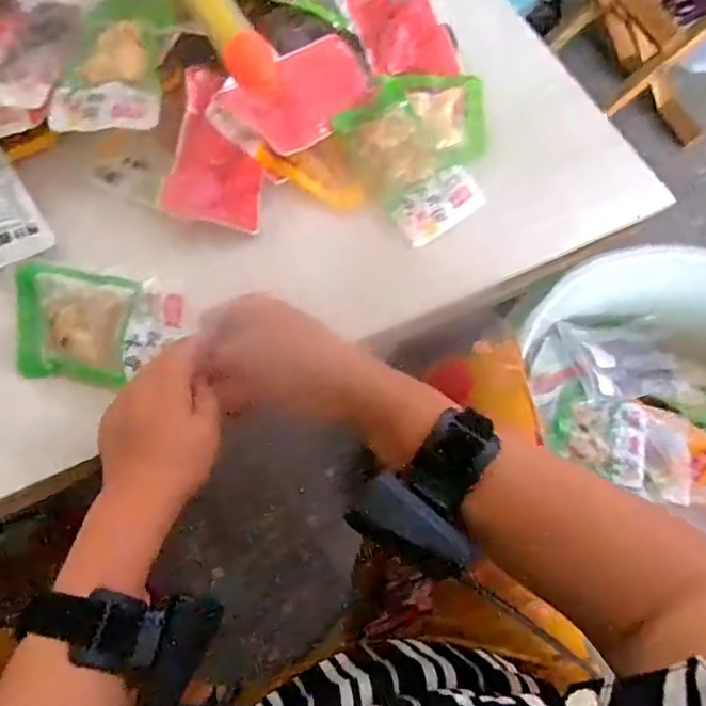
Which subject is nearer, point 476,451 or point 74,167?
point 476,451

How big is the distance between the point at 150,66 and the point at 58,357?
23.9 cm

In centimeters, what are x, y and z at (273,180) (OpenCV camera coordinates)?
(-6.5, -13.7, 48.3)

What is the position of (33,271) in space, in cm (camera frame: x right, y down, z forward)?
(-22.7, -5.7, 41.1)

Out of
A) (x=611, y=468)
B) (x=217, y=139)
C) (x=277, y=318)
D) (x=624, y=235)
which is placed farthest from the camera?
(x=611, y=468)

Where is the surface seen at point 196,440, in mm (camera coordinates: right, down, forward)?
(-95, 54, 350)

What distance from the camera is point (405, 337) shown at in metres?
0.449

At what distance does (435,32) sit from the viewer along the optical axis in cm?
53.5

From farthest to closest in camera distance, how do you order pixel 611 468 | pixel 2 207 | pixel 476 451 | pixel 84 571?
pixel 611 468, pixel 2 207, pixel 476 451, pixel 84 571

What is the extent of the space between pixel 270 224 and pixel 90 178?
15.4cm

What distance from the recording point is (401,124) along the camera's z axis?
19.42 inches

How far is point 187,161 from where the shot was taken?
466mm

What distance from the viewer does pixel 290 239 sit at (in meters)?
0.473

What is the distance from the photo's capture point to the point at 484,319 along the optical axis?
0.467 meters

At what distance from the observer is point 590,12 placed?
1.162 metres

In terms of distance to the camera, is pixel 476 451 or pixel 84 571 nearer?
pixel 84 571

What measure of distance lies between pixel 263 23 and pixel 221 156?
0.136 metres

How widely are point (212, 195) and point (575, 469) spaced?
1.079 feet

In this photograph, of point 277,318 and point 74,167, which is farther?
point 74,167

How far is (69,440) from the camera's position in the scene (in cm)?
39.4

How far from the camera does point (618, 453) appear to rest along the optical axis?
82.2cm

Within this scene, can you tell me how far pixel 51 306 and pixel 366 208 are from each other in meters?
0.248

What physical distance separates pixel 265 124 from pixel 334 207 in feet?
0.279
